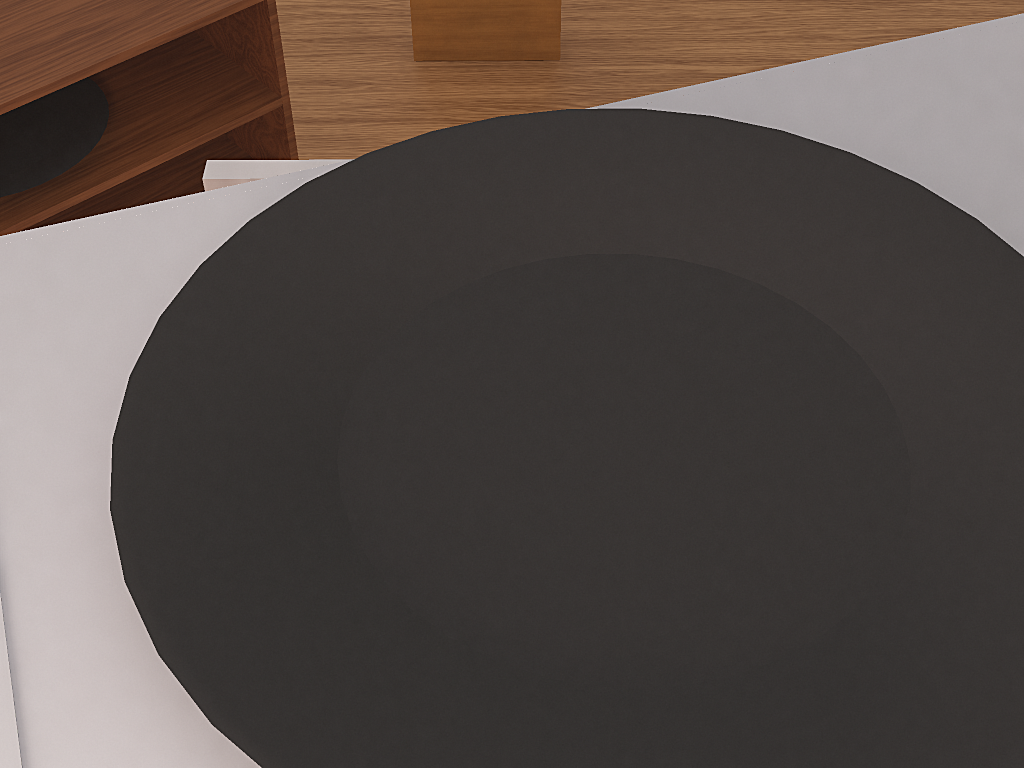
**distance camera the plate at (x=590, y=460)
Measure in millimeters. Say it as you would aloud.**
Three hundred forty-four millimetres

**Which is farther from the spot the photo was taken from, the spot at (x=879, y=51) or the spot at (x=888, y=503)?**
The spot at (x=879, y=51)

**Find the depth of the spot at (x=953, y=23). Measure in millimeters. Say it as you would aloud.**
Two thousand seven hundred sixty-four millimetres

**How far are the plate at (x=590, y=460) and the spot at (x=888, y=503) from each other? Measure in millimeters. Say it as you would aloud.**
Seventy-one millimetres

